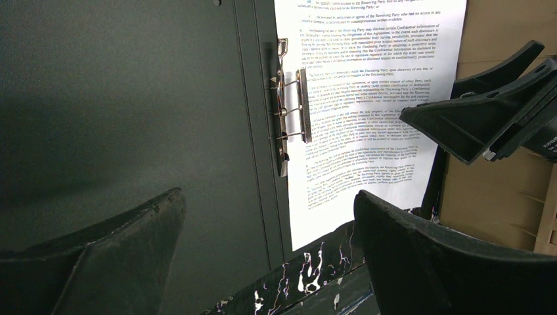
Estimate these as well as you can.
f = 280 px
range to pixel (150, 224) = 4.2 inches
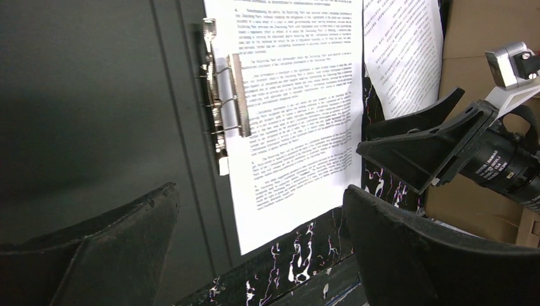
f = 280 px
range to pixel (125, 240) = 3.6 inches
